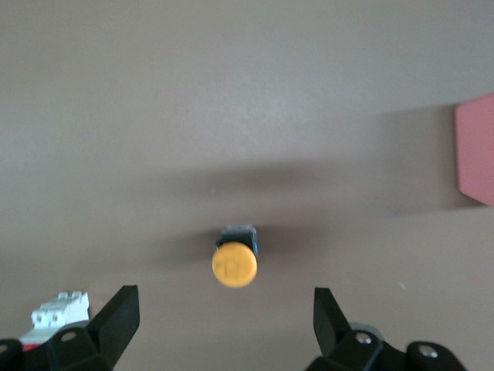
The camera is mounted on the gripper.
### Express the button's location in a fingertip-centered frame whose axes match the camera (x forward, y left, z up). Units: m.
(0.097, 0.002, -0.008)

